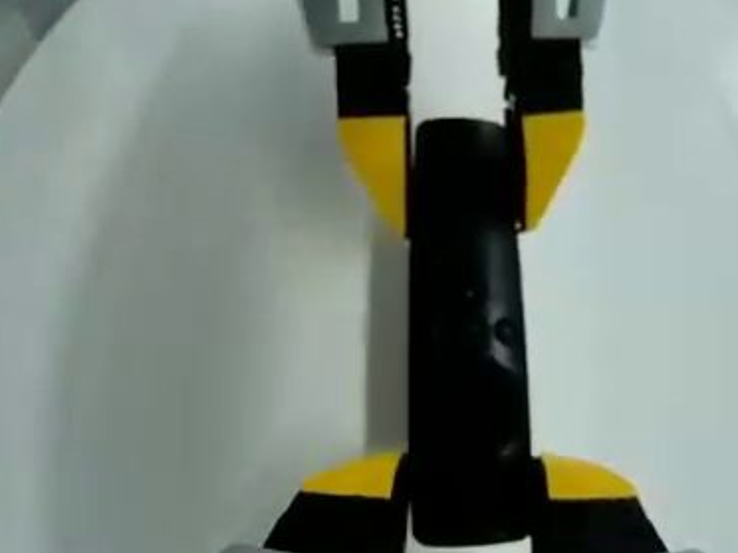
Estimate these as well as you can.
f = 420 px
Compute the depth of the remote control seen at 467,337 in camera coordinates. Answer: Roughly 0.123 m.
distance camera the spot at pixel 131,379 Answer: Approximately 0.153 m.
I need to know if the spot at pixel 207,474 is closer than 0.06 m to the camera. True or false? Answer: false
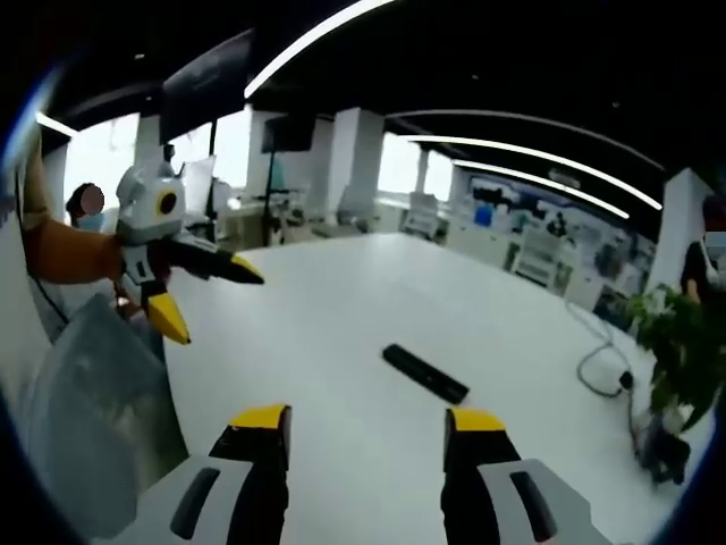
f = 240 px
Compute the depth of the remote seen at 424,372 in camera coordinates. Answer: Roughly 0.341 m.
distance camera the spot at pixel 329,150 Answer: Approximately 3.984 m.
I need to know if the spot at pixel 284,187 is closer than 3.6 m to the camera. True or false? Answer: true
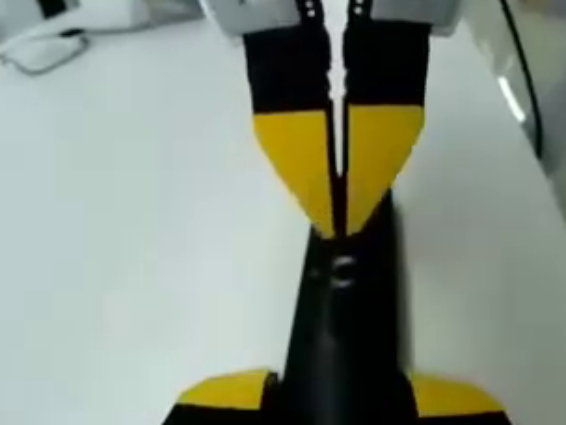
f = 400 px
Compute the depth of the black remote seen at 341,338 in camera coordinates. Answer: Roughly 0.131 m.
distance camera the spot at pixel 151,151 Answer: Approximately 0.268 m.
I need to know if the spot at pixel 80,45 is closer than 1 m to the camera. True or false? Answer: true
